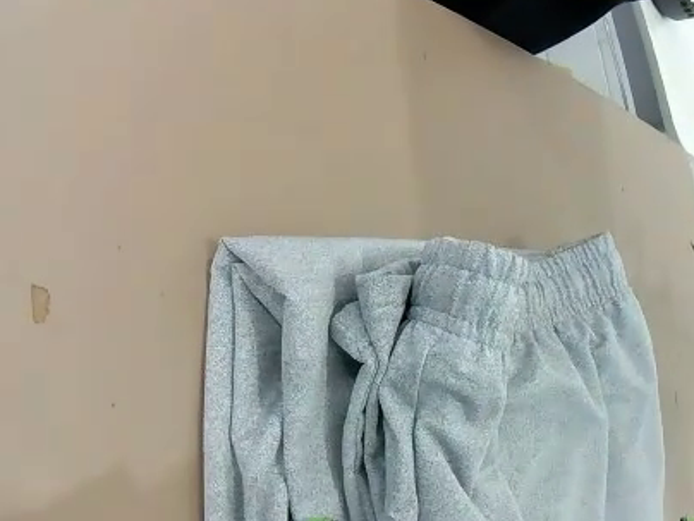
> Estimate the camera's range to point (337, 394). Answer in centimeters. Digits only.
25.1
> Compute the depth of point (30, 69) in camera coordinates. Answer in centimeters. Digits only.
19.9
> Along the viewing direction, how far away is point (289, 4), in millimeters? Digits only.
292
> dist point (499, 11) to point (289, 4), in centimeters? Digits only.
20.0
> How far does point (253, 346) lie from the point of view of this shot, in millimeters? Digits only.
244
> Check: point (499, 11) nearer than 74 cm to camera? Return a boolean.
True
